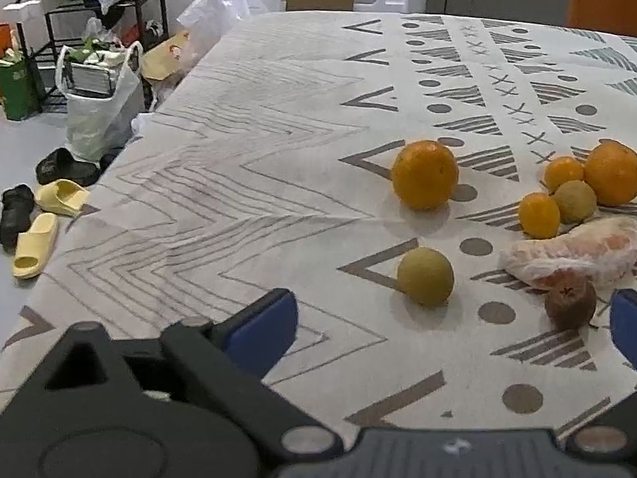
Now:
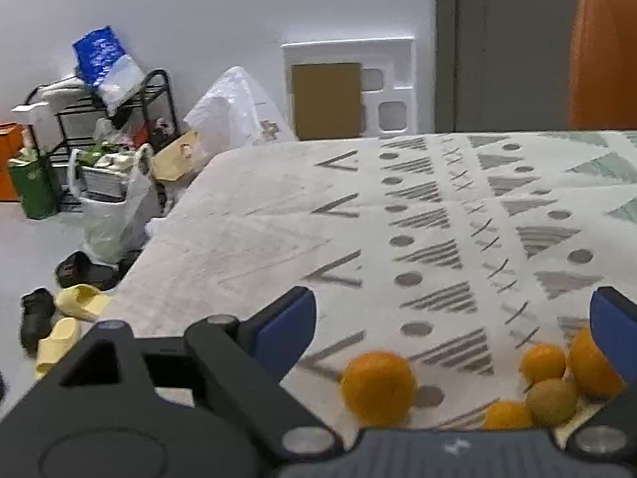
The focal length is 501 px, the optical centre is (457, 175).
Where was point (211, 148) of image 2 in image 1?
[202, 48]
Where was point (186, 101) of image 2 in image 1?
[179, 4]
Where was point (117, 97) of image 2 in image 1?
out of view
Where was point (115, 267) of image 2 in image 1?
[97, 164]
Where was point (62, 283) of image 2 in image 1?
[42, 179]
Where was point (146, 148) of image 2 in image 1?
[136, 46]
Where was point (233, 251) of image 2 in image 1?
[271, 83]
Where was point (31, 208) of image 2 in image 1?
[12, 110]
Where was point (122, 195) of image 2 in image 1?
[110, 92]
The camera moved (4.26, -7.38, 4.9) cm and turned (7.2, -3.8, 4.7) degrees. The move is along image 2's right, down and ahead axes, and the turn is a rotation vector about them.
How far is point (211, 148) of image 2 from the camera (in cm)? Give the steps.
Same point in image 1: (202, 48)
Lens distortion: too large to triangulate
Estimated depth ≈ 154.4 cm
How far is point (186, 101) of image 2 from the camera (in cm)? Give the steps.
Same point in image 1: (179, 4)
Lens distortion: too large to triangulate
Estimated depth ≈ 169.0 cm
